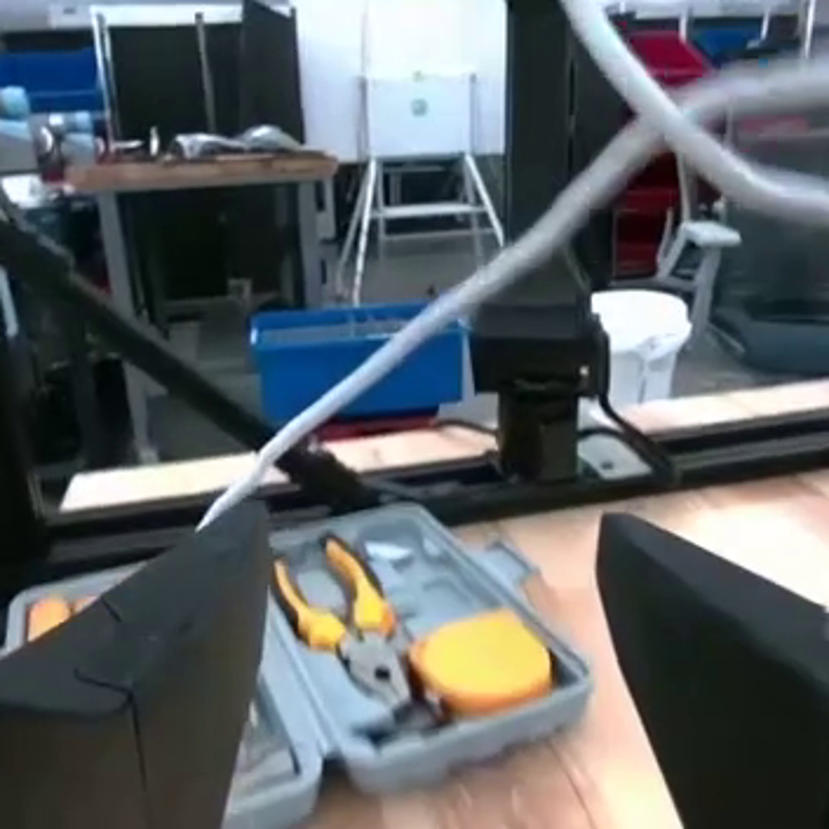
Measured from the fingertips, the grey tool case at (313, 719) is 24.0 centimeters away.
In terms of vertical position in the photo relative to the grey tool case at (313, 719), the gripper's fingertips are further up.
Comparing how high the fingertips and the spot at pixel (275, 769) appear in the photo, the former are higher.
